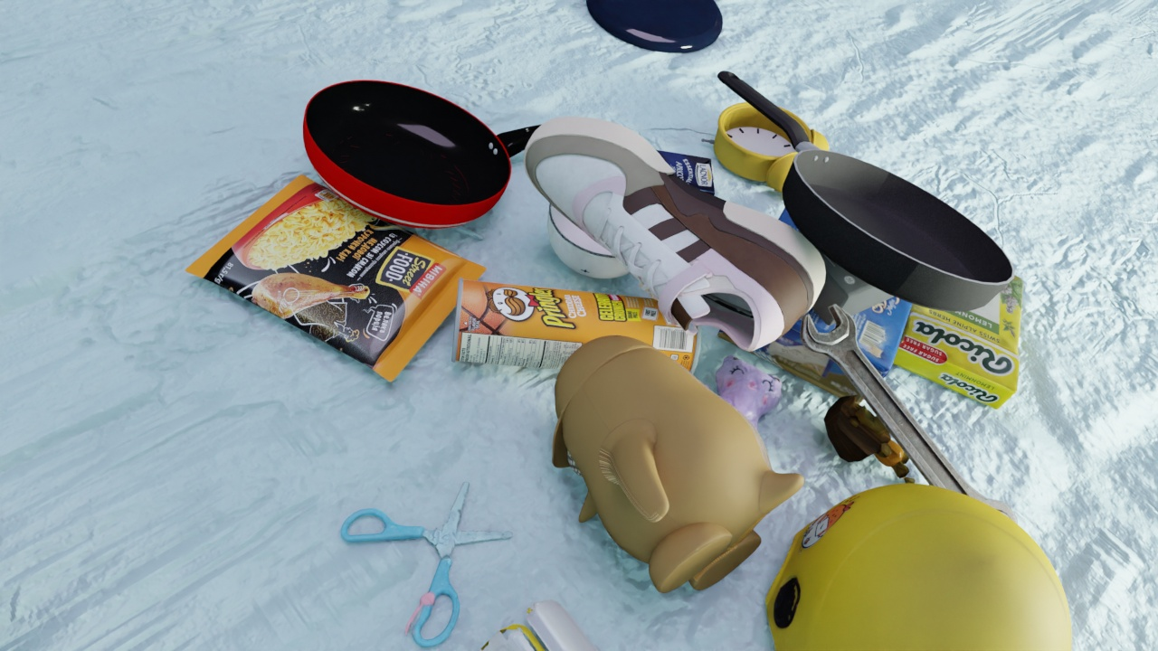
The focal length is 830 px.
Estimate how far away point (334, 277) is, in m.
0.761
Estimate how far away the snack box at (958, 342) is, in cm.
87.3
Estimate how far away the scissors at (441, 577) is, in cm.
63.5
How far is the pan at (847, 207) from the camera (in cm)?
75.7
